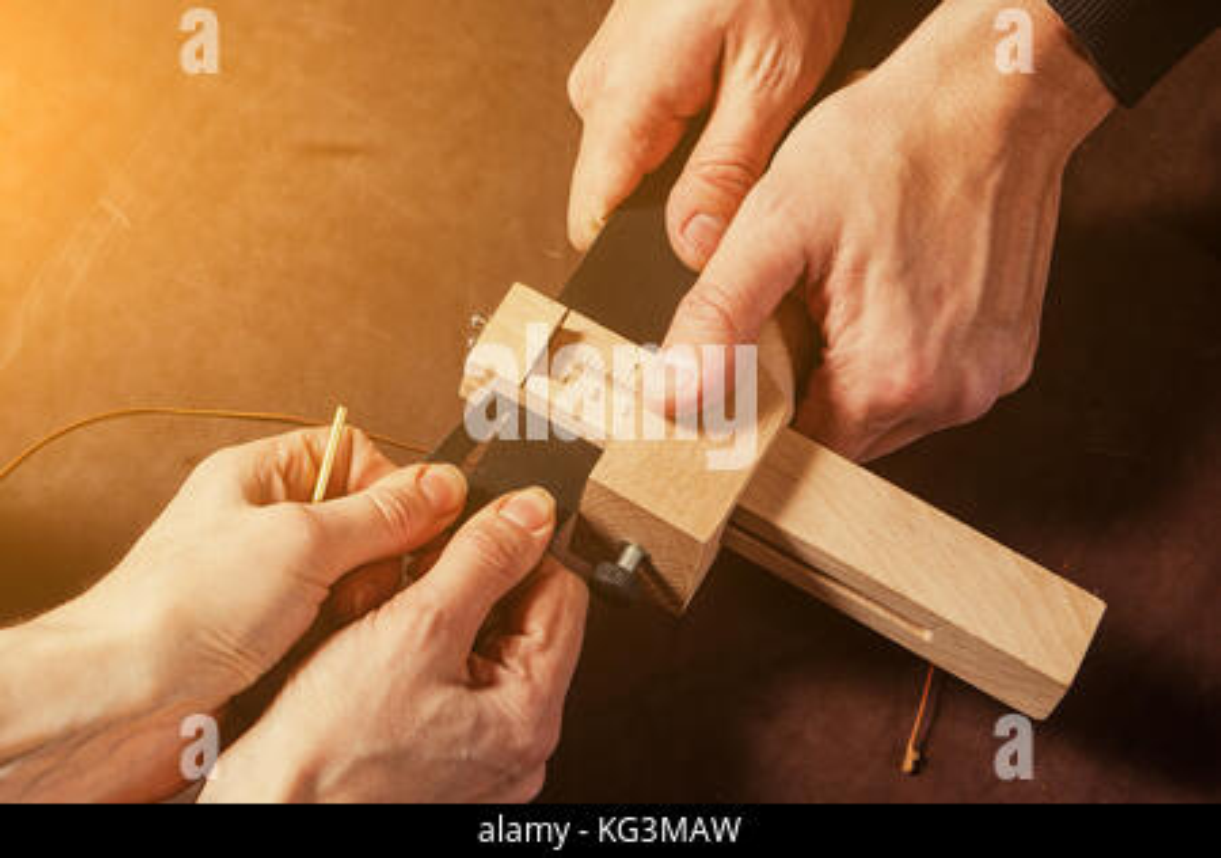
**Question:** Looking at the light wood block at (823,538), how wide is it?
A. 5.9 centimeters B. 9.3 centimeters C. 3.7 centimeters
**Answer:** C

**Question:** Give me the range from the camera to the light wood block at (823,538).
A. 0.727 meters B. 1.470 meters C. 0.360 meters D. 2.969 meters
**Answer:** C

